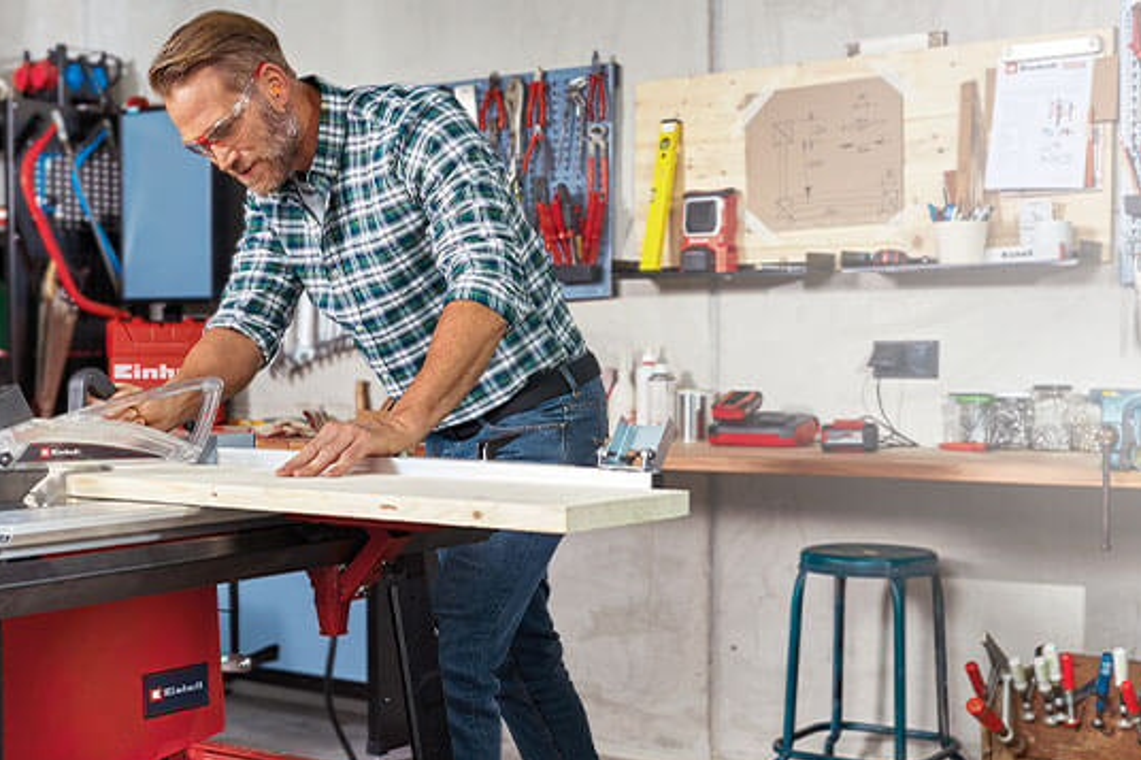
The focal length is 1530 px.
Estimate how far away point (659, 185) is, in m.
3.85
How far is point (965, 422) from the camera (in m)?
3.49
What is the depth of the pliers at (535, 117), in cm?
407.4
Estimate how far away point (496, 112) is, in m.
4.15
